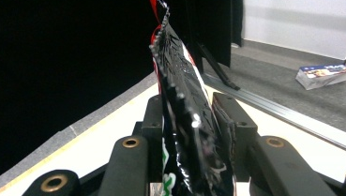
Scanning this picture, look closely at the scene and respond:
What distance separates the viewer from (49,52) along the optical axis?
2.915ft

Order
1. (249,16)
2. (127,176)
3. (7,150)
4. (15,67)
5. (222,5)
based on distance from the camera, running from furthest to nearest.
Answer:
(249,16) → (222,5) → (7,150) → (15,67) → (127,176)

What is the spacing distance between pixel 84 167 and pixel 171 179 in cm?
37.6

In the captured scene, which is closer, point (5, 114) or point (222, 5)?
point (5, 114)

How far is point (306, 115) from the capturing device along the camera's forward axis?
3.770 ft

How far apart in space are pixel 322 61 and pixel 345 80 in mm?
189

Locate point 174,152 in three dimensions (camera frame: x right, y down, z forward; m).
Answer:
(0.001, 0.019, 0.073)

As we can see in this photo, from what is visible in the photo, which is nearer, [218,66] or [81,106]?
[81,106]

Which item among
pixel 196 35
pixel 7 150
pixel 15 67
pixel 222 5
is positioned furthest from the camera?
pixel 196 35

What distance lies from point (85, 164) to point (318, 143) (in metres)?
0.426

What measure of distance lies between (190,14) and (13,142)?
1155 millimetres

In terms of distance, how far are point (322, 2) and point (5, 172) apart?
1.982 m

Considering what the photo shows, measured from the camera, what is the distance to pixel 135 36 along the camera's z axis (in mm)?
1138

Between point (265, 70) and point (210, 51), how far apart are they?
44.7 centimetres

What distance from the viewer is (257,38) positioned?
1698 millimetres

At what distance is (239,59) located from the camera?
1.686 meters

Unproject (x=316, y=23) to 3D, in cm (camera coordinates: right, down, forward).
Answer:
(93.2, -48.8, 131.6)

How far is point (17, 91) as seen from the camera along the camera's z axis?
0.870m

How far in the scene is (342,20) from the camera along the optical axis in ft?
3.980

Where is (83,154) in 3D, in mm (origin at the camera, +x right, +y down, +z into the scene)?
(-183, 116, 417)

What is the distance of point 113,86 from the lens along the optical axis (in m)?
1.180

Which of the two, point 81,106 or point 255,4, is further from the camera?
point 255,4

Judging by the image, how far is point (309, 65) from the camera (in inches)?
56.10
